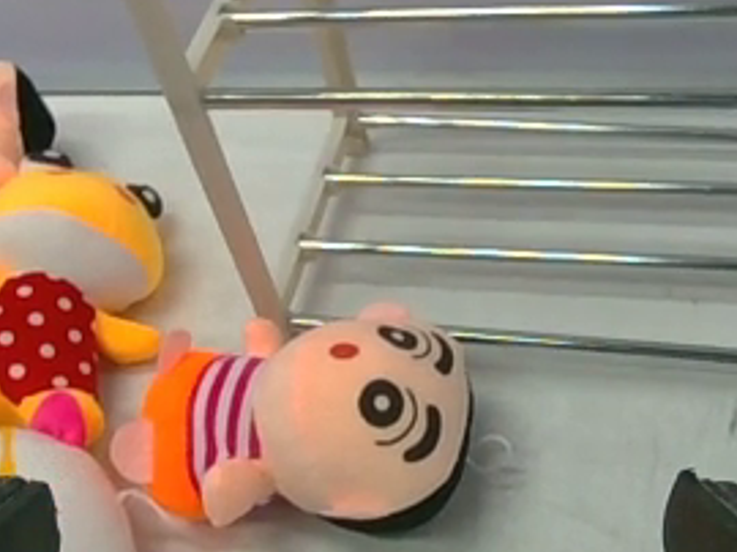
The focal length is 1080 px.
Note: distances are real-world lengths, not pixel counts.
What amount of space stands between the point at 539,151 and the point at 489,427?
0.681 feet

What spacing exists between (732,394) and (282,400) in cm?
23.7

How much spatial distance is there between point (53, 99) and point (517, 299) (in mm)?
427

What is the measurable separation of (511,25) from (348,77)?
128mm

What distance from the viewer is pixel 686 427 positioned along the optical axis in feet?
1.806

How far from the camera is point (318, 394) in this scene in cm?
49.3

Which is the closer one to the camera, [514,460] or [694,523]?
[694,523]

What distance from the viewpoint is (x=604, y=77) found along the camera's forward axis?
2.483 feet

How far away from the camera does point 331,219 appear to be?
0.697 m

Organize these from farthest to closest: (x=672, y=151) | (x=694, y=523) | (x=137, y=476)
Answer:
(x=672, y=151)
(x=137, y=476)
(x=694, y=523)

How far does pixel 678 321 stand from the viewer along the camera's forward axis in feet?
1.946

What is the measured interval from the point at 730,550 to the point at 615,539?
413mm

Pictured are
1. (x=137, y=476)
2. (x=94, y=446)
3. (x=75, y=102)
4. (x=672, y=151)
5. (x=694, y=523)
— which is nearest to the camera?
(x=694, y=523)

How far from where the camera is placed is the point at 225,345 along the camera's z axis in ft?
2.127

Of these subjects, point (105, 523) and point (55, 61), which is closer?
point (105, 523)

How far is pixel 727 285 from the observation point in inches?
23.71

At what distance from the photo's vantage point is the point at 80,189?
63.4cm

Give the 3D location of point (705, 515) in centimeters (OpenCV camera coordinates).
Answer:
(4.2, 3.0, 13.3)

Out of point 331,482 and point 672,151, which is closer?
point 331,482

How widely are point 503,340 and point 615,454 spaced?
9.0cm

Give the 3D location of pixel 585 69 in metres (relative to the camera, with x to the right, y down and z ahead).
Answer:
(0.150, -0.142, 0.757)

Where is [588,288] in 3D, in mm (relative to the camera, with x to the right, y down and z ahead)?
(126, 8, 621)

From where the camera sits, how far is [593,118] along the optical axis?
27.71 inches
